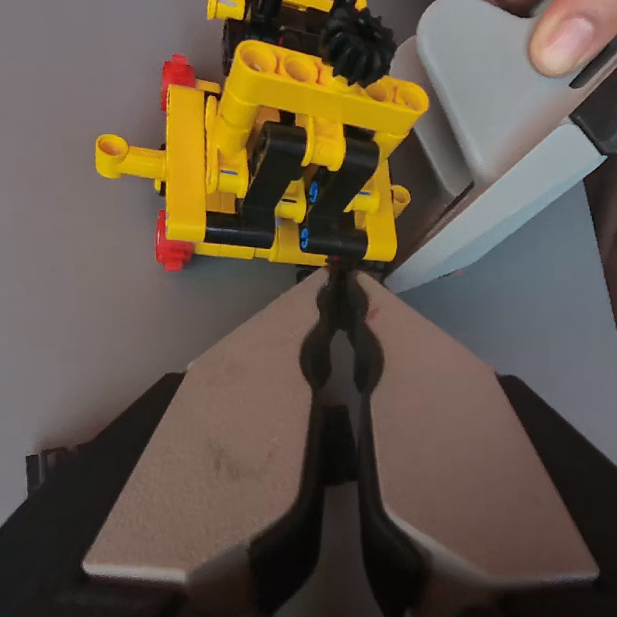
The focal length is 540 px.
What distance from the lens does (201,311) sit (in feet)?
0.503

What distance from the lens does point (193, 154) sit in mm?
123

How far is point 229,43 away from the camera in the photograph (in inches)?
4.95

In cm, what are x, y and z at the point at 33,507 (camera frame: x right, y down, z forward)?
(-3.6, 2.7, 7.4)

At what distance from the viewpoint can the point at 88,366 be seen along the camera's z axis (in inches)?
5.40

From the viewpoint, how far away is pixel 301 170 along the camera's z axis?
0.375 ft

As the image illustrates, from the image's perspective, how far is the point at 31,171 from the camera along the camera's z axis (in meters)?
0.148

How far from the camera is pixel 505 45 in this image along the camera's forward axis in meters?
0.144

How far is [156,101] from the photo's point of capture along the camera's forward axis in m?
0.170

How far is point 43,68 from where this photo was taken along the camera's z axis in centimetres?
15.9
